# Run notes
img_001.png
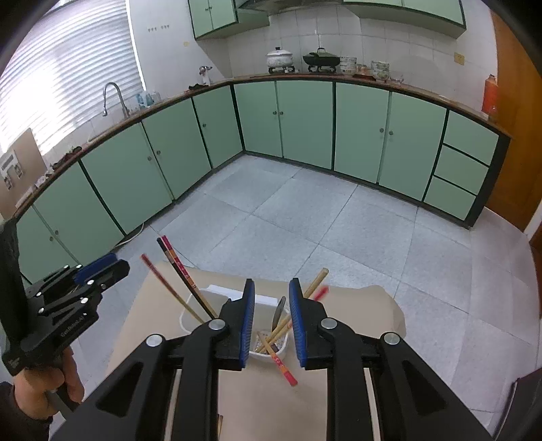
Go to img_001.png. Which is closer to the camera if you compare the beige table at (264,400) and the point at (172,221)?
the beige table at (264,400)
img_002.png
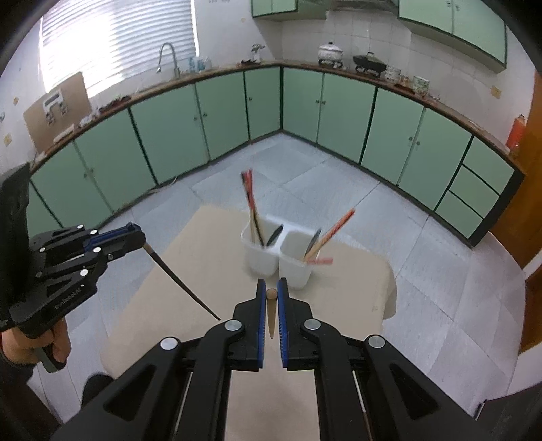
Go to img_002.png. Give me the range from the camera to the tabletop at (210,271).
0.49 m
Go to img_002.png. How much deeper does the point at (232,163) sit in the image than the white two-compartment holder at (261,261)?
1.27 m
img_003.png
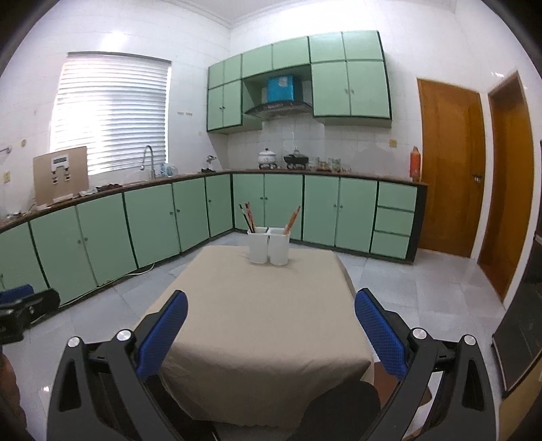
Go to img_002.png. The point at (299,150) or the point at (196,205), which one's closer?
the point at (196,205)
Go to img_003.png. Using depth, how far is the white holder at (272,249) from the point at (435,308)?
1.31 m
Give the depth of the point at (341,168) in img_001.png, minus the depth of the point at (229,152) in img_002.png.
-0.35 m
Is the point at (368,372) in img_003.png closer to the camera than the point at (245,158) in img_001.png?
yes
